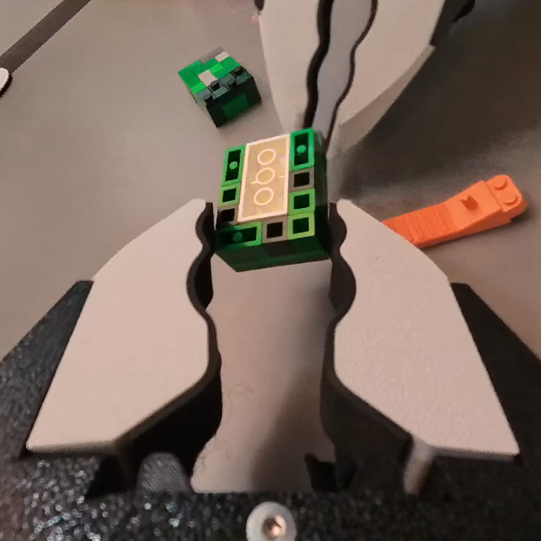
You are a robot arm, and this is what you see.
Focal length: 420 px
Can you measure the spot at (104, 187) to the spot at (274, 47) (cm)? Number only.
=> 14.3
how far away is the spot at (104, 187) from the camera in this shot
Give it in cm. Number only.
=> 25.0
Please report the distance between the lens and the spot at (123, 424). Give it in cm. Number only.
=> 6.7
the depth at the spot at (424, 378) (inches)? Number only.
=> 2.9
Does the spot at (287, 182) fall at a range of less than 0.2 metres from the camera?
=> yep
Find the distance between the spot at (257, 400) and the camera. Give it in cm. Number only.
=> 16.2
